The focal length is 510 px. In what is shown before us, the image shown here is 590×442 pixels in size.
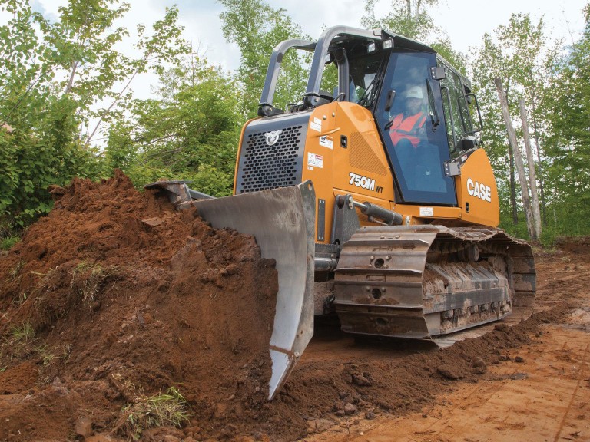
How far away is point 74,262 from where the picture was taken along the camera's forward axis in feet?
11.7

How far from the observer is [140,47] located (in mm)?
10857

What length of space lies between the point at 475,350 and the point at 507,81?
25.8 metres

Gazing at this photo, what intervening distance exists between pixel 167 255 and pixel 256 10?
25.5 m

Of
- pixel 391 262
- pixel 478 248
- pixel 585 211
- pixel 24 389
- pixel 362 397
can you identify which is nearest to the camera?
pixel 24 389

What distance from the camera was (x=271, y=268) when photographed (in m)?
3.43

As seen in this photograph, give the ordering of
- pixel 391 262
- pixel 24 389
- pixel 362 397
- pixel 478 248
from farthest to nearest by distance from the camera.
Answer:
1. pixel 478 248
2. pixel 391 262
3. pixel 362 397
4. pixel 24 389

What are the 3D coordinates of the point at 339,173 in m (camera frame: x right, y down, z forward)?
(0.41, -0.43, 4.69)

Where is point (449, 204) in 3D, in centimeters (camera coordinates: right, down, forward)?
(177, -19, 582)

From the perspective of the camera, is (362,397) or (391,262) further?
(391,262)

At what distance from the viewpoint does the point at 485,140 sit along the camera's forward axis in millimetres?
29321

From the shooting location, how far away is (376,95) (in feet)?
17.5

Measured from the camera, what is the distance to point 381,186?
5196mm

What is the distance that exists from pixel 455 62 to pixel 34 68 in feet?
83.8

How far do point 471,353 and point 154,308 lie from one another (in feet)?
9.33

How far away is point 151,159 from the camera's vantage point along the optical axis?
11.8 meters

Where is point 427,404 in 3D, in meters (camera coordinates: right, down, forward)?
(0.86, 1.20, 3.32)

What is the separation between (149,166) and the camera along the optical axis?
1089 centimetres

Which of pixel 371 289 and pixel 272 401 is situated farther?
pixel 371 289

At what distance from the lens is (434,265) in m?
4.85

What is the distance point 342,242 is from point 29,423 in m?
2.78

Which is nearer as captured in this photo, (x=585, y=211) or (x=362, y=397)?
(x=362, y=397)

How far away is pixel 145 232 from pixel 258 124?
1.65 metres
